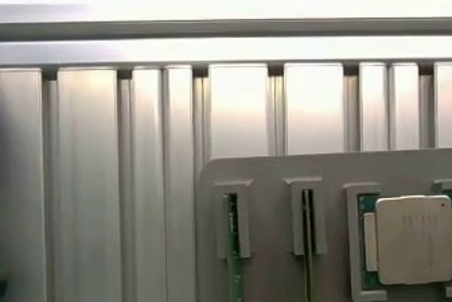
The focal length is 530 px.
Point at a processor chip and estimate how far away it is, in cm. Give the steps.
Location: (413, 224)
Opposite edges: (414, 195), (416, 283)
Size in the image = √((416 - 414)² + (283 - 195)²) = 88 px
Actual size ≈ 4.3 cm
Depth = focal length × actual size / size in the image = 530 × 4.3 / 88 = 25.9 cm
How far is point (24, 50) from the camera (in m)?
0.273
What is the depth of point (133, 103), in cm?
27.7
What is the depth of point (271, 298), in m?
0.272
